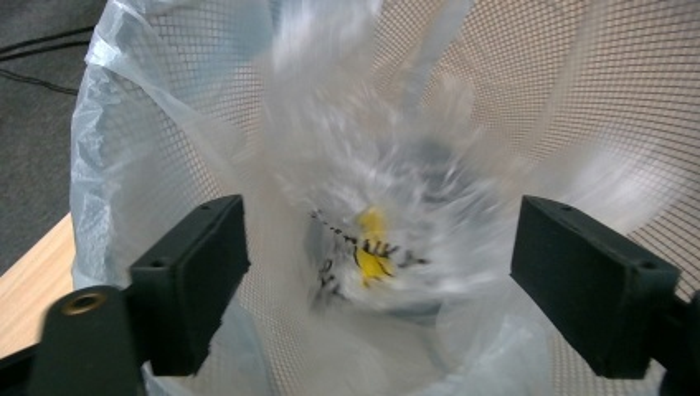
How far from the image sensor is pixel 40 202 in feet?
3.55

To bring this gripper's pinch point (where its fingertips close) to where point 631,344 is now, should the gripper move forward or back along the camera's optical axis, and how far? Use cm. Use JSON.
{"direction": "back", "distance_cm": 4.5}

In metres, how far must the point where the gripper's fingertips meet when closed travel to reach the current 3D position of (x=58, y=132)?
1.40

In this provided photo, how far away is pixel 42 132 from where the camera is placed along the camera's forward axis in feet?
3.71

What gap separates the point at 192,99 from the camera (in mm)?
147

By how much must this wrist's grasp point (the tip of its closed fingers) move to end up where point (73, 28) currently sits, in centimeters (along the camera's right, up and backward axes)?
(-94.5, 58.1, -108.7)

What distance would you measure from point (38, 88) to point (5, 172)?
0.955 ft

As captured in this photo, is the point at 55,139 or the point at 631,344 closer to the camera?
the point at 631,344

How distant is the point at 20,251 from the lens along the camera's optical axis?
1.05m

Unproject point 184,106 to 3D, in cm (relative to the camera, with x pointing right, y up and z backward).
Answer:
(-6.5, 3.6, -14.0)

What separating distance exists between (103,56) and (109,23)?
0.037 ft

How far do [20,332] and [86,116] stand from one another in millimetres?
400

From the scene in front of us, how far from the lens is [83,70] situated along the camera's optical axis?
117.3cm

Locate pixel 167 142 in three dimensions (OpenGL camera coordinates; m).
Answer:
(-0.067, 0.020, -0.131)

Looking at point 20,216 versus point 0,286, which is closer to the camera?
point 0,286

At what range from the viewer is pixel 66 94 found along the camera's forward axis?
3.797 feet

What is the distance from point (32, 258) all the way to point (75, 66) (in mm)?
1103

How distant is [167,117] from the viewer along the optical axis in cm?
13.2

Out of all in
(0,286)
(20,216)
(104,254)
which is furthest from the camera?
(20,216)

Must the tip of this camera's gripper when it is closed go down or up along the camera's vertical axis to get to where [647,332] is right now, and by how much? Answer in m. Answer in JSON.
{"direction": "down", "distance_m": 0.018}

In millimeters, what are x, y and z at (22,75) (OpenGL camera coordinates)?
(-1087, 409, -1181)

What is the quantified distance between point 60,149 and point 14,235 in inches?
11.23

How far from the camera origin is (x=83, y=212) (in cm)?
9.6

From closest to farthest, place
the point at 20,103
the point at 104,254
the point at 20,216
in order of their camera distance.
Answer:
the point at 104,254 < the point at 20,216 < the point at 20,103

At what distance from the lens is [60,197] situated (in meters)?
1.08

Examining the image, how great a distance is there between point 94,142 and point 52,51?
4.961 feet

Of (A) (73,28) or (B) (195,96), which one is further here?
(A) (73,28)
